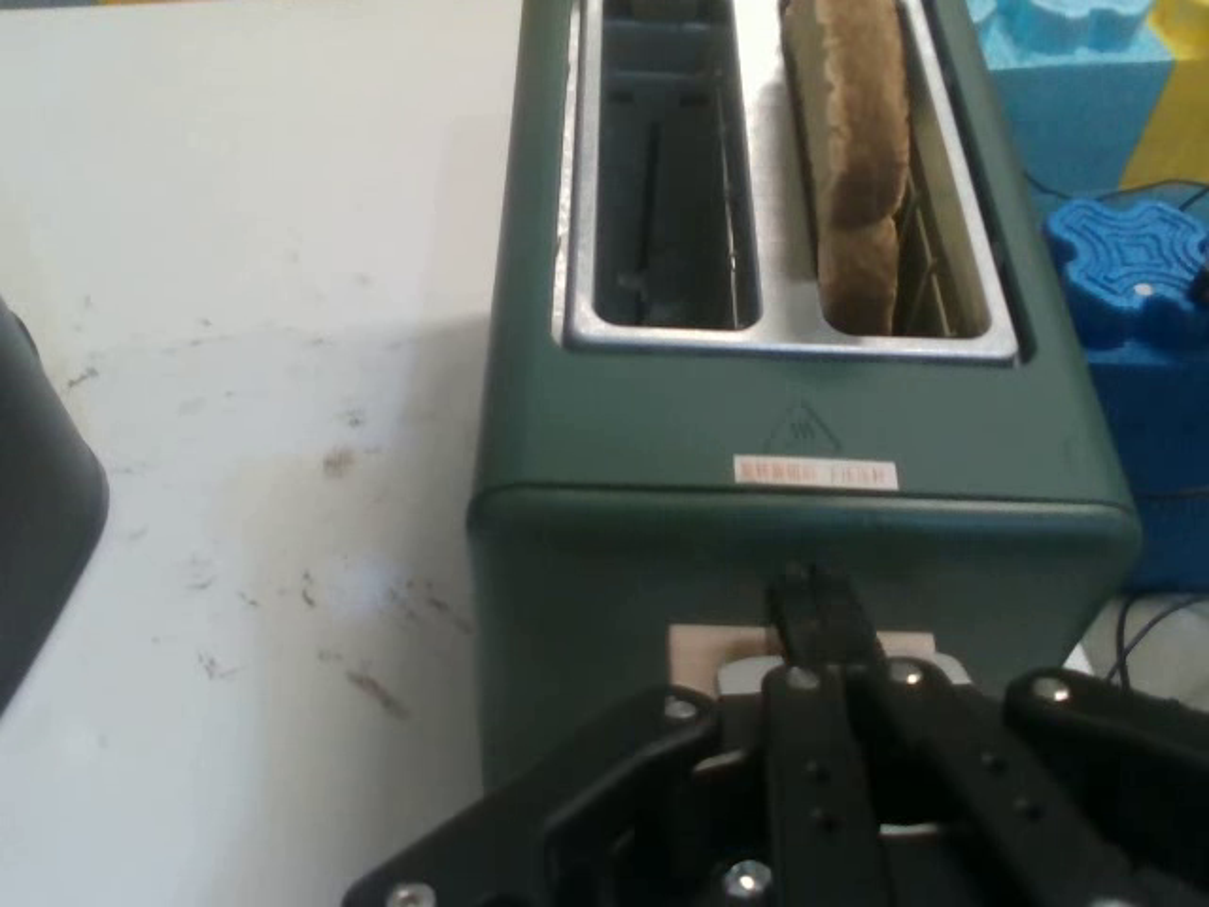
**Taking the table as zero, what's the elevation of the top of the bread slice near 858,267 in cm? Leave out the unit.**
16.9

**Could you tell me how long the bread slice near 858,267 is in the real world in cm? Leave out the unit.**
2.2

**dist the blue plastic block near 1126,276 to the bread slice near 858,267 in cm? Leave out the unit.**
65.1

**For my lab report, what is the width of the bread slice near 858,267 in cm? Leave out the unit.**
1.5

